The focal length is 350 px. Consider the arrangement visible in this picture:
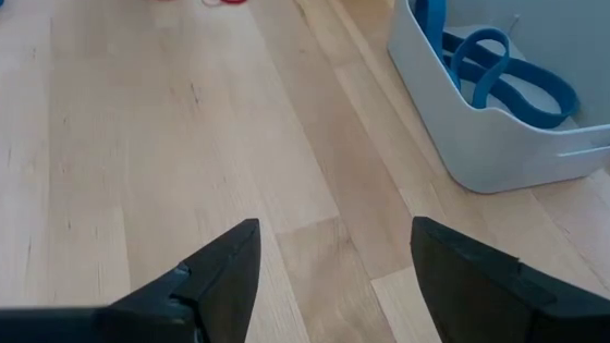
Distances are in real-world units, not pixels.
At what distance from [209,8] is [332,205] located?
0.25 m

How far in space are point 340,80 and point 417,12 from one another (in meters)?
0.09

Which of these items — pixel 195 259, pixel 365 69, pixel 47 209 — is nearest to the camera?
pixel 195 259

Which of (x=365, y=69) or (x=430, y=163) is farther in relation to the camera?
(x=365, y=69)

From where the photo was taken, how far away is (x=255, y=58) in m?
0.32

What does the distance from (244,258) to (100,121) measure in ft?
0.82

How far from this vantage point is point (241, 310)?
0.09m

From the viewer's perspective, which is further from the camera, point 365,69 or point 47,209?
point 365,69

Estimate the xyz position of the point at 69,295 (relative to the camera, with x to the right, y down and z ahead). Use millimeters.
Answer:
(-141, 74, 206)

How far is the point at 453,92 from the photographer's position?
0.23m

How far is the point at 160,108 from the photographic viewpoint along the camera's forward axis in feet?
0.94

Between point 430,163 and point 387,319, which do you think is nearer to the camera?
point 387,319

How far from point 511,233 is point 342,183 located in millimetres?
121

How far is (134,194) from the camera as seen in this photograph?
0.803 ft

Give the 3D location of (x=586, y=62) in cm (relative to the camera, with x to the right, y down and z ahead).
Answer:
(22.3, -8.6, 28.5)

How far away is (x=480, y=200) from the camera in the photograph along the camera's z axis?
257 millimetres

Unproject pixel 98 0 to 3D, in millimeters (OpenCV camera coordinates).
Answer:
(-211, -175, 358)

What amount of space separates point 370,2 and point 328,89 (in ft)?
0.45

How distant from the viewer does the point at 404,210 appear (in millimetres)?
250

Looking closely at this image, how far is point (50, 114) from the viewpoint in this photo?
27.7 cm

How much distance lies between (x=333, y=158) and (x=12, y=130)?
0.817ft

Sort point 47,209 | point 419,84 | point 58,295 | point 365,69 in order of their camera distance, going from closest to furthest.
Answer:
point 58,295, point 47,209, point 419,84, point 365,69

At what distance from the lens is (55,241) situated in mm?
223
